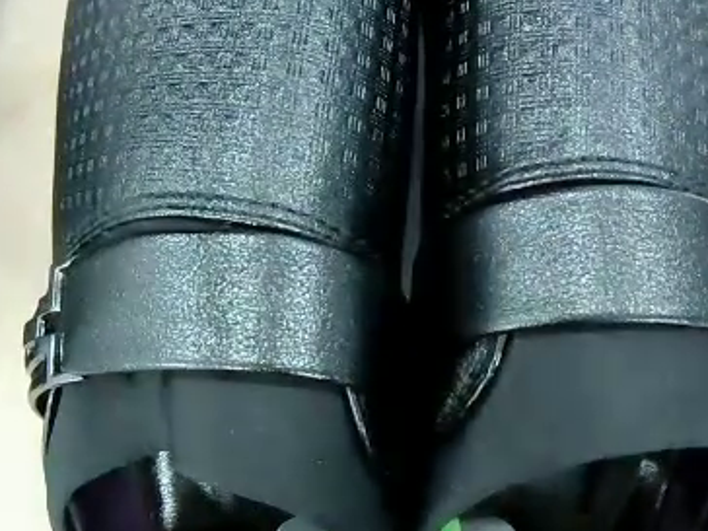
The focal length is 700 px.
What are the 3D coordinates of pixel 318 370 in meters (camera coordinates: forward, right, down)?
(0.102, -0.005, 0.015)

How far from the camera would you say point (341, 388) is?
0.104 meters

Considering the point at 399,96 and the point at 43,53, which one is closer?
the point at 399,96

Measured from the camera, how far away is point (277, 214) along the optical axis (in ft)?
0.350

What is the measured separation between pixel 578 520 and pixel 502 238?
49 mm

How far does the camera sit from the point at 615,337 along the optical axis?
9.5 cm

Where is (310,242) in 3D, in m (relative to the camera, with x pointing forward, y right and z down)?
(0.108, -0.007, -0.004)

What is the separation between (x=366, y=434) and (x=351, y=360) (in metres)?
0.012

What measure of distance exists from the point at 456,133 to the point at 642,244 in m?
0.038

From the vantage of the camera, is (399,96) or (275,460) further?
(399,96)

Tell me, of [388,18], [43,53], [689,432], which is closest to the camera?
[689,432]

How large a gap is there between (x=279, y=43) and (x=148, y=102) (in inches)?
0.92

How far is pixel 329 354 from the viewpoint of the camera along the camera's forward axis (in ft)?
0.340

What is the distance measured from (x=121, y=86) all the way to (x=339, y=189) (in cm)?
4.1

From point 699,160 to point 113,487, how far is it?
10.8 centimetres

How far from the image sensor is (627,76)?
4.09 inches

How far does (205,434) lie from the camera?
0.323 ft

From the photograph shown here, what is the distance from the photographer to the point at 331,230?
11.0 centimetres

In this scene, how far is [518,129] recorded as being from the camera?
0.357 ft

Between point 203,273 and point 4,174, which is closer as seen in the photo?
point 203,273

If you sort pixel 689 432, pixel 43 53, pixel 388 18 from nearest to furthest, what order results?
pixel 689 432 < pixel 388 18 < pixel 43 53

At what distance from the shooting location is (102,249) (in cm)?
10.8

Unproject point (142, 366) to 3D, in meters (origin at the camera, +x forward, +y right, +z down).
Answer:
(0.100, -0.031, 0.015)
